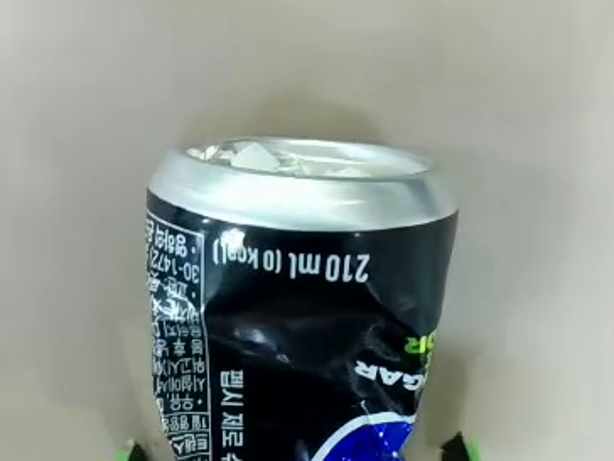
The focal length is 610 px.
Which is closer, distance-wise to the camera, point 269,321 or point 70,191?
point 269,321

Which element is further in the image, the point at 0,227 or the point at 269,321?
the point at 0,227

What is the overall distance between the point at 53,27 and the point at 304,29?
5.1cm

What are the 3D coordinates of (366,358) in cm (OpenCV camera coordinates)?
(1.0, 2.1, 9.8)

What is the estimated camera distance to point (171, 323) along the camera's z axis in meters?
0.100

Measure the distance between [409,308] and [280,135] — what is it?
0.154 feet

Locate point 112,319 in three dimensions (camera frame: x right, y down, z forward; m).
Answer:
(-0.044, 0.020, 0.132)

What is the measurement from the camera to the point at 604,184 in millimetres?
135

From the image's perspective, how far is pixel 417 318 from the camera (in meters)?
0.100

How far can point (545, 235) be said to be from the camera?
13.8 cm

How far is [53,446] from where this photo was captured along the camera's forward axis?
0.457 ft

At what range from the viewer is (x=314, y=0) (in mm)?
118

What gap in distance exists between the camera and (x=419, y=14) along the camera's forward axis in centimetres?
12.1

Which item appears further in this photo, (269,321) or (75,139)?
(75,139)

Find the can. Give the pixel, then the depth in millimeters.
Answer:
(296, 451), 100 millimeters

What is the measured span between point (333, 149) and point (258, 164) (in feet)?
0.054

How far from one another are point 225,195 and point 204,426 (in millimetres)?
40

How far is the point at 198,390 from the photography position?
10.0 centimetres
